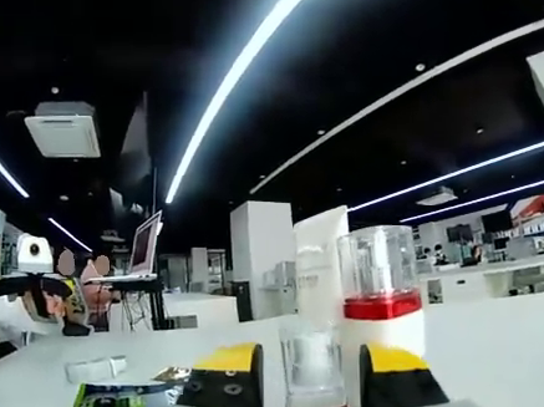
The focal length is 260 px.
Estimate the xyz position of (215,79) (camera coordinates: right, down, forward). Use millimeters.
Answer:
(-602, -1274, 2433)

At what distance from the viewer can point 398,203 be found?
184.93 inches

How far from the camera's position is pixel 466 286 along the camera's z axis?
1592 mm

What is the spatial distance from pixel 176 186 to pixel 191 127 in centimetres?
141.2

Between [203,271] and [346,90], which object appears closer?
[346,90]

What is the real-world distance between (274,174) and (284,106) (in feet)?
5.282

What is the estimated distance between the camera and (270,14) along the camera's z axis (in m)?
1.479

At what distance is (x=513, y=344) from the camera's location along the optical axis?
210 mm

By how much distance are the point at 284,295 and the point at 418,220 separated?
306.3 centimetres

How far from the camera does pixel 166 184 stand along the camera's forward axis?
15.042 ft

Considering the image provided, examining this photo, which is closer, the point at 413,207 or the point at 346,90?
the point at 346,90

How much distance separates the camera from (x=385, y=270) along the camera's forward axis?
0.399 feet

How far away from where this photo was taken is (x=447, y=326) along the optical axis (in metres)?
0.411

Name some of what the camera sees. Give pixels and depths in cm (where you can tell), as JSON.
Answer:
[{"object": "clear cap", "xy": [314, 365]}, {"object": "red-banded bottle", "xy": [381, 305], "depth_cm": 11.4}, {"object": "tall white tube", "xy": [319, 261], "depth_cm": 16.3}]

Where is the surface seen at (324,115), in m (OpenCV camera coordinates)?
(0.596, -1.075, 2.987)

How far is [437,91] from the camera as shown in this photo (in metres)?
2.286

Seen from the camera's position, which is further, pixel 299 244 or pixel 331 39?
pixel 331 39

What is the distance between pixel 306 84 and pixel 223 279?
4.535m
